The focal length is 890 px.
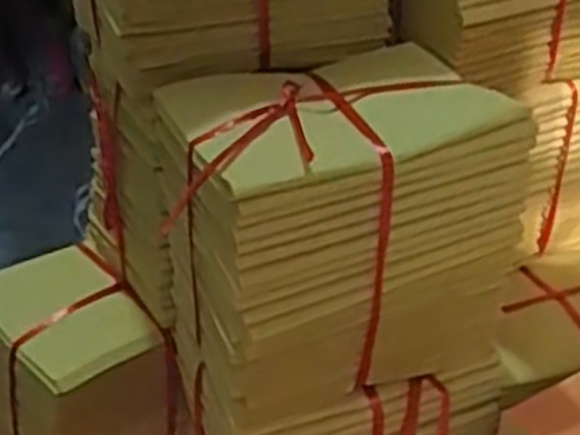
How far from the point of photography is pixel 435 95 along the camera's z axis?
1.544ft

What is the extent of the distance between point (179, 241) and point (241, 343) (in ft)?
0.344

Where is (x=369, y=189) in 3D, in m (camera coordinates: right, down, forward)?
(0.037, -0.013, 0.413)

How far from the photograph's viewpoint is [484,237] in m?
0.461

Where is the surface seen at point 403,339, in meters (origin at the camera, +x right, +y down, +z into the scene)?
(0.059, 0.064, 0.471)

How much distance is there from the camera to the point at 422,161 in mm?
417

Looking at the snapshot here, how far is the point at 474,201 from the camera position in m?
0.446

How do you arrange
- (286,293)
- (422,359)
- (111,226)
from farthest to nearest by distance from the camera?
(111,226) > (422,359) > (286,293)

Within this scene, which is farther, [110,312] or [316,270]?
[110,312]

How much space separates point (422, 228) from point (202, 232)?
10.8 cm

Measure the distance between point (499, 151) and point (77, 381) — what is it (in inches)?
10.82

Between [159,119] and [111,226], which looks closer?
[159,119]

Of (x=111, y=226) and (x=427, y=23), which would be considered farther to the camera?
(x=111, y=226)

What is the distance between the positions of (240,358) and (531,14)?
260 millimetres

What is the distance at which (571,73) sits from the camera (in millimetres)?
553

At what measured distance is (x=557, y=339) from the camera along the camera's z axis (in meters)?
0.575

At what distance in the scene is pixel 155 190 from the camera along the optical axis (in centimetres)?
52.1

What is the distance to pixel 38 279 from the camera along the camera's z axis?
65.1cm

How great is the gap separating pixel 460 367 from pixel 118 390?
0.205 m

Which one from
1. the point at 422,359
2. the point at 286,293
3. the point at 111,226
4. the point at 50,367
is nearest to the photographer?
the point at 286,293

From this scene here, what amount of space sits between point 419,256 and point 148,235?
18.0cm

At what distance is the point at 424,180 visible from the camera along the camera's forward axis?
1.390ft

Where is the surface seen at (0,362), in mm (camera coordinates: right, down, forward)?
(-180, 90, 578)
